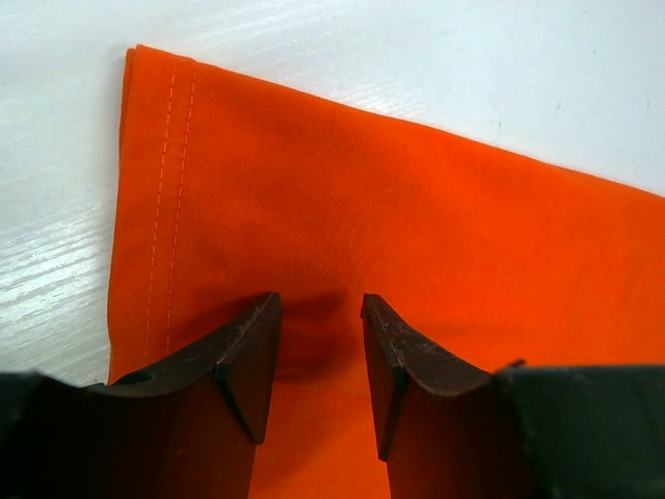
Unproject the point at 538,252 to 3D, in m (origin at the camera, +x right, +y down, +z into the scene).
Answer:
(0.095, -0.002, 0.188)

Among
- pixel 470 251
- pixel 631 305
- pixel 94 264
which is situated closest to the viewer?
pixel 94 264

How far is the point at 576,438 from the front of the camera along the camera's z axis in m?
0.03

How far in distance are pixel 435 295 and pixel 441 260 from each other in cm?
1.5

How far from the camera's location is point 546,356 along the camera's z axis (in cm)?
20.0

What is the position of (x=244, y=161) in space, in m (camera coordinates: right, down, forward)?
(-0.031, -0.032, 0.139)

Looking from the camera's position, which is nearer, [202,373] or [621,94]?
[202,373]

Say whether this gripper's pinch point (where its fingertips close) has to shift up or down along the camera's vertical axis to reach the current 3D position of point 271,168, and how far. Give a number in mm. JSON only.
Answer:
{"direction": "up", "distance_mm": 46}

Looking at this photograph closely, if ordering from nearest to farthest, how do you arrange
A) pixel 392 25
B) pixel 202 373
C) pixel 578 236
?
pixel 202 373 < pixel 392 25 < pixel 578 236

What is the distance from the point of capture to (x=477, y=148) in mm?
168

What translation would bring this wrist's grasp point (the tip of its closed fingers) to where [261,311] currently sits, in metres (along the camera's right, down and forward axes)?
(-0.016, 0.000, -0.028)

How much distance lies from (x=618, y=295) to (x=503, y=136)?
0.362 ft

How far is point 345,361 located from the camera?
16.1 cm

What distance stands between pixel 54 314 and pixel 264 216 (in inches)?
2.81

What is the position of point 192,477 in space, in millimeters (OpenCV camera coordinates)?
(-24, 38, 68)

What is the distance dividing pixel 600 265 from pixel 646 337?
0.197ft

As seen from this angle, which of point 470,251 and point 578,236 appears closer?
point 470,251

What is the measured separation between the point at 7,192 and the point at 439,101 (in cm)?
14.9

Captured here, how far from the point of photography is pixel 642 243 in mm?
211

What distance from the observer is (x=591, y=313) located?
20.6 centimetres

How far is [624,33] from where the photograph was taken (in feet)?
0.64

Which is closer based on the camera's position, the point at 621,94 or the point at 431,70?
the point at 431,70

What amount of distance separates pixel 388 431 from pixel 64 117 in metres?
0.12

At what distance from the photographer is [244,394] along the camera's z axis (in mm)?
96

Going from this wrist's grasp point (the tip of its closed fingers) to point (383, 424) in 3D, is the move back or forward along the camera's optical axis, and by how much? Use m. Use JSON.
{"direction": "back", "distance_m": 0.053}

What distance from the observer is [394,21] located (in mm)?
148

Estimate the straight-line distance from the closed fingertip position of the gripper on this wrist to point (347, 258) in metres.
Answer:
0.02
